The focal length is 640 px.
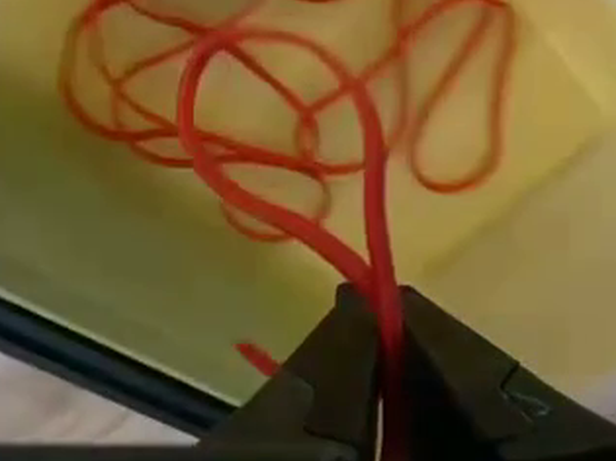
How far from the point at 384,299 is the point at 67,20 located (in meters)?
0.120

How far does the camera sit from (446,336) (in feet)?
0.275

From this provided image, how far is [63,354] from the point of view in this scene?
22.6cm

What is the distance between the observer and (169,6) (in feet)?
0.547

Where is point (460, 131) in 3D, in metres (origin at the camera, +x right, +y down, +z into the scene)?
(0.049, -0.032, 0.203)

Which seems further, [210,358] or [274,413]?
[210,358]

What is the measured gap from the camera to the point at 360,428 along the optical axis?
6.2 cm

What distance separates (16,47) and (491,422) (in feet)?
0.515

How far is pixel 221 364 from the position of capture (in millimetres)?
184

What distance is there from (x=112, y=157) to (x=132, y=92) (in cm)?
2.0

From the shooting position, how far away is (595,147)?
213 millimetres

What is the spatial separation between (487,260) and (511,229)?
0.046ft

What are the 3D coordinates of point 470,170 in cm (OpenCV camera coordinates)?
(5.5, -2.0, 21.4)

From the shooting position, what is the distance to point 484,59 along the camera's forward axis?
18.8 centimetres

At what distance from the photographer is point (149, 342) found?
170 millimetres

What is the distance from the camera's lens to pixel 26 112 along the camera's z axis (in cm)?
17.4

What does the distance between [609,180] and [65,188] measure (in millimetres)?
170

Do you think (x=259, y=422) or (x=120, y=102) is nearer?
(x=259, y=422)

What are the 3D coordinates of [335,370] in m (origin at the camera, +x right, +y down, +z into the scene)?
(0.003, 0.016, 0.074)

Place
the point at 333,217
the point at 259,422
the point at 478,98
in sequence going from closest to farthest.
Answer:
the point at 259,422 → the point at 478,98 → the point at 333,217

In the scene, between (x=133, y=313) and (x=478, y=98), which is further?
(x=478, y=98)

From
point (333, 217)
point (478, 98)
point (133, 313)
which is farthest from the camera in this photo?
point (333, 217)

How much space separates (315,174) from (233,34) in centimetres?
5.4
